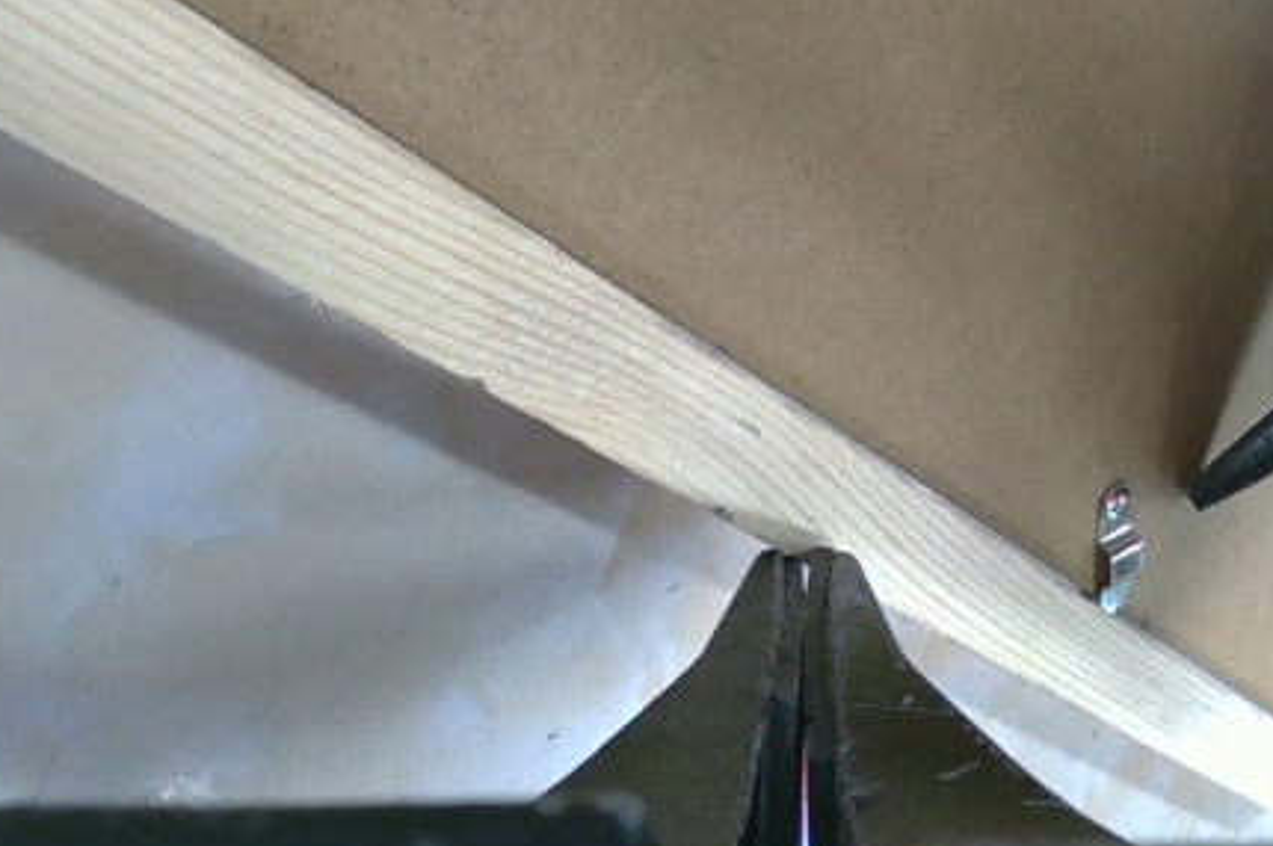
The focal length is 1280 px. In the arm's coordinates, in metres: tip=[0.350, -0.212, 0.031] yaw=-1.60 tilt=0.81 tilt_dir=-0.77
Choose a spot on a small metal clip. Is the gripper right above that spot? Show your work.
Small metal clip: at (1120, 542)
Spot straight below the gripper: (718, 530)
Error right in the picture ≈ 0.067 m
Error up in the picture ≈ -0.015 m
Picture right, in the arm's axes = (cos(yaw), sin(yaw)) = (cos(-1.60), sin(-1.60)) = (-0.029, -1.000)
Picture up, in the arm's axes = (-sin(yaw), cos(yaw)) = (1.000, -0.029)
Move = error right × picture right + error up × picture up = 0.067 × (-0.029, -1.000) + (-0.015) × (1.000, -0.029) = (-0.017, -0.067) m
New position = tip + move = (0.350, -0.212) + (-0.017, -0.067) = (0.333, -0.279) m
Length of the move = √((-0.017)² + (-0.067)²) = 0.069 m
Lined up (within 0.02 m)? 0.069 ≥ 0.02, so no
